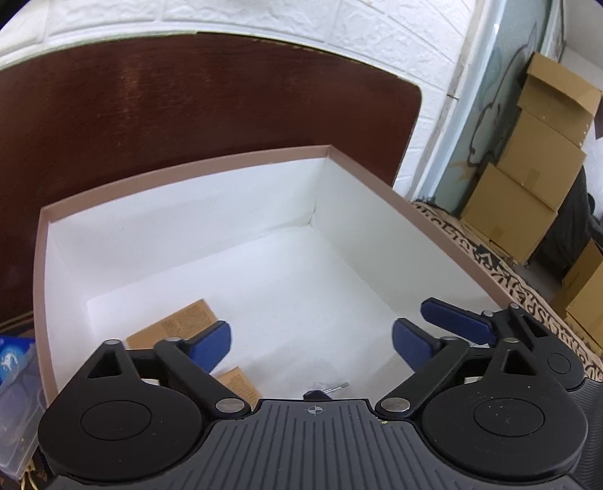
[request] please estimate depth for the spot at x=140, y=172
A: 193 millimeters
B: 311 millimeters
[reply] A
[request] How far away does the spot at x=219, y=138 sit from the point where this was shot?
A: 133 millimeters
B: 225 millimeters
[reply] B
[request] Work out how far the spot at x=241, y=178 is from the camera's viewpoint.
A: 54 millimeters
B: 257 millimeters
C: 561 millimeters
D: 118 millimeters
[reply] B
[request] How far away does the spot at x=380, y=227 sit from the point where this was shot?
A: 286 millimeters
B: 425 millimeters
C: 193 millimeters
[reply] A
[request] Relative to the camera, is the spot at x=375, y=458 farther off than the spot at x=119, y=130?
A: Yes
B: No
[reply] B
